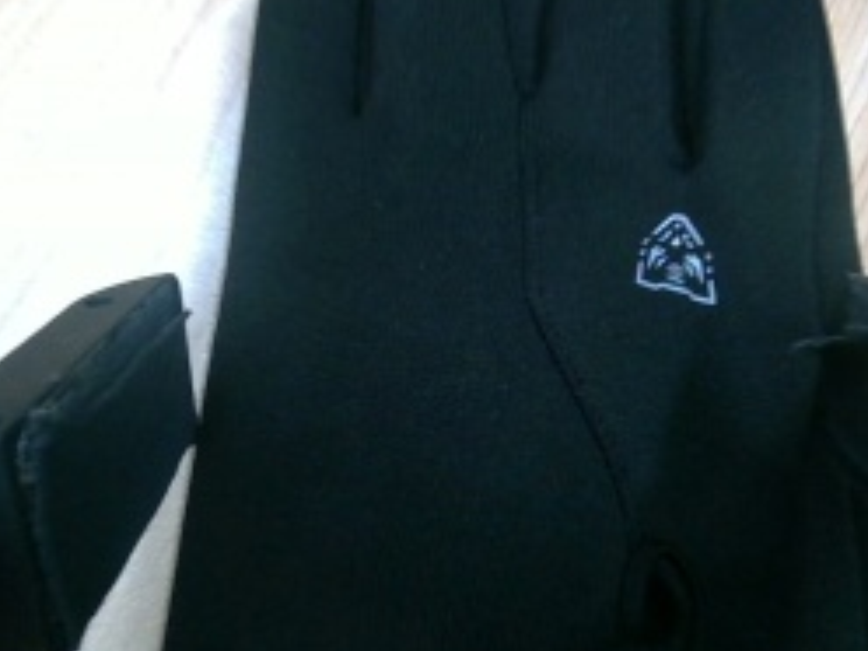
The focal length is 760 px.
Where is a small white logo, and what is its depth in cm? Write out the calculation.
Position in the image: (673, 257)
Opposite edges: (643, 245), (711, 264)
Size in the image = √((711 - 643)² + (264 - 245)²) = 71 px
Actual size ≈ 1.1 cm
Distance = focal length · actual size / size in the image = 760 · 1.1 / 71 = 11.8 cm
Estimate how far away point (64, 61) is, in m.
0.136
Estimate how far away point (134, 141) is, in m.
0.133
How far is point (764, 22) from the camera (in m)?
0.150
